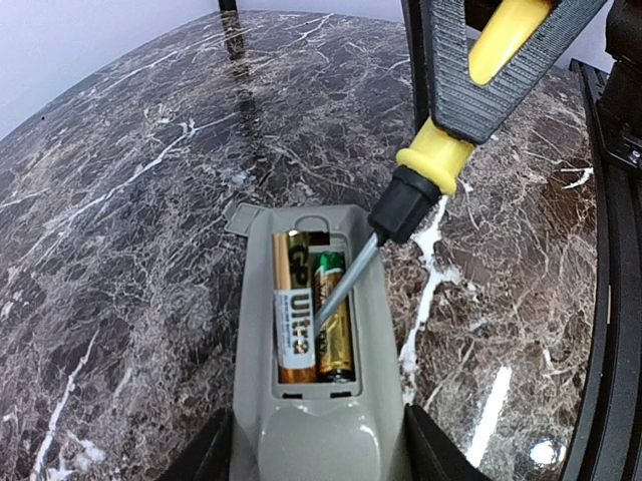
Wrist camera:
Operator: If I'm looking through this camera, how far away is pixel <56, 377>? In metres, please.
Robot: Approximately 0.147 m.
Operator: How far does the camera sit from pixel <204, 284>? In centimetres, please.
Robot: I'd say 18.2 cm.
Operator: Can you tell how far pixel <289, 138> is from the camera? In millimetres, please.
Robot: Looks like 261 mm.
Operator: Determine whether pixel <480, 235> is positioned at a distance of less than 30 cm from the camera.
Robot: Yes.
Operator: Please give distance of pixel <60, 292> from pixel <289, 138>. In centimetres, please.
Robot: Around 20.2 cm, point to point.
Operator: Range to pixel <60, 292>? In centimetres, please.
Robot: The camera is 18.4 cm from pixel <60, 292>.
